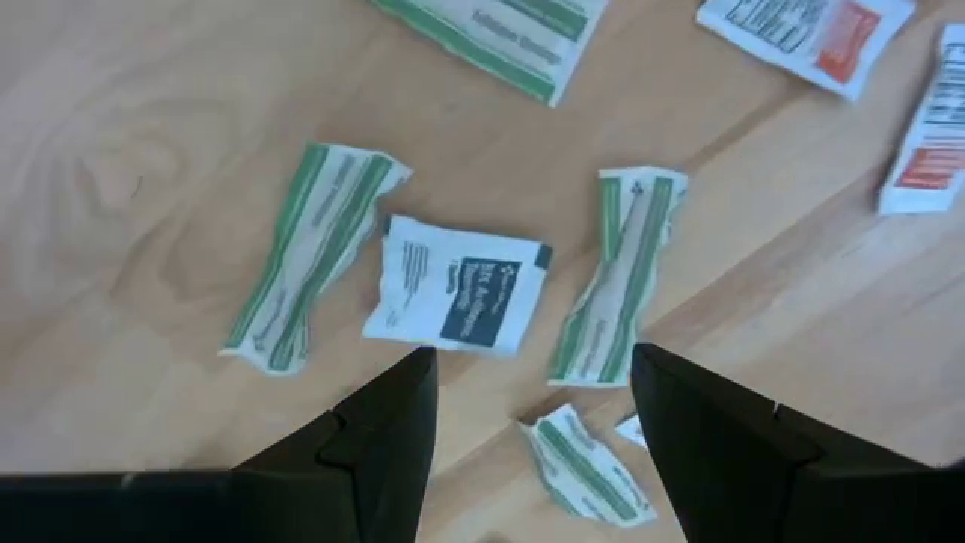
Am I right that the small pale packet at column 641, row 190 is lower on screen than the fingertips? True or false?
False.
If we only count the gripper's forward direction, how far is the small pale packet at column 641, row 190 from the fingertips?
About 6.2 centimeters.
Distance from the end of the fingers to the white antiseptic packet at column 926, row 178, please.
About 16.6 centimeters.
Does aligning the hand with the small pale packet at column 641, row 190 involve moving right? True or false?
True.
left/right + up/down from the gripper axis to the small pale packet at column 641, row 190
4.0 centimeters right, 2.7 centimeters up.
